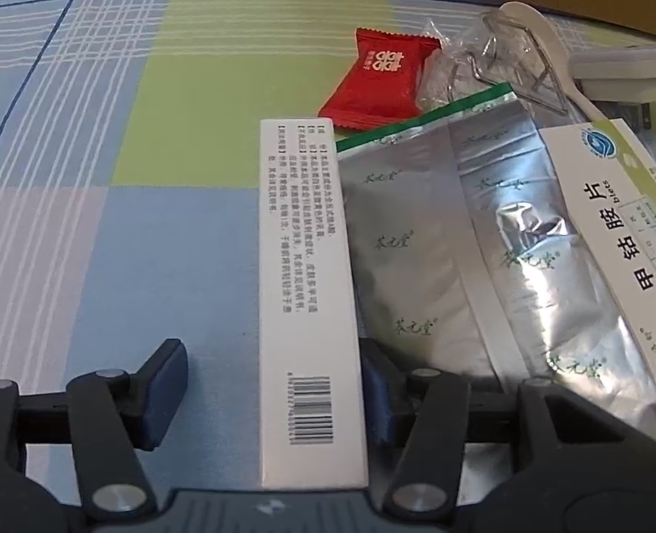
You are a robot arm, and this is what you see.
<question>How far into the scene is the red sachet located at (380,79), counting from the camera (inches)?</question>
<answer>Looks like 8.7 inches.</answer>
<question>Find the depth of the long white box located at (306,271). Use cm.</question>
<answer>Looks like 14.6 centimeters.</answer>
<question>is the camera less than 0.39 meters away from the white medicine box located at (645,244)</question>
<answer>yep</answer>
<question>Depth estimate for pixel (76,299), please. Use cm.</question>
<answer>17.5 centimeters from the camera.</answer>
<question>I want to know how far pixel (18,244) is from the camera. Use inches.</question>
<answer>The depth is 7.3 inches.</answer>
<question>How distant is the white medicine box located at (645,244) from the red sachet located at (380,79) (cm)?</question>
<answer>approx 13.7 centimeters</answer>
